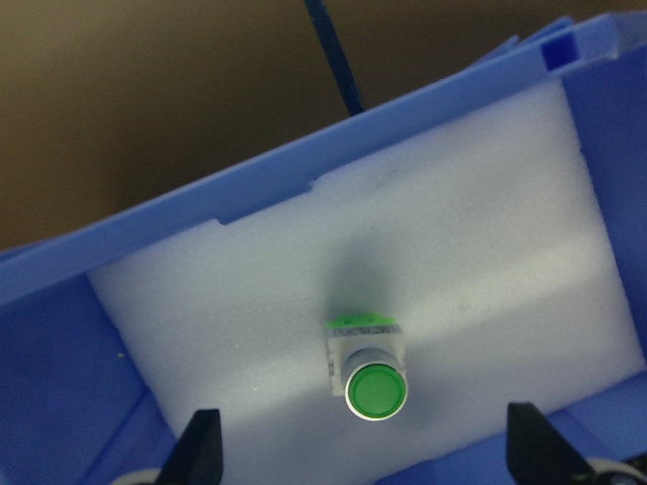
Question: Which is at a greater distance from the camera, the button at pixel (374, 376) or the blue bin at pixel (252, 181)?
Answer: button

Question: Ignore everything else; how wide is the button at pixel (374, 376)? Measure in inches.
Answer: 1.3

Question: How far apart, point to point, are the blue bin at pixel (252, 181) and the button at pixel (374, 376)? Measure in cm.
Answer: 13.6

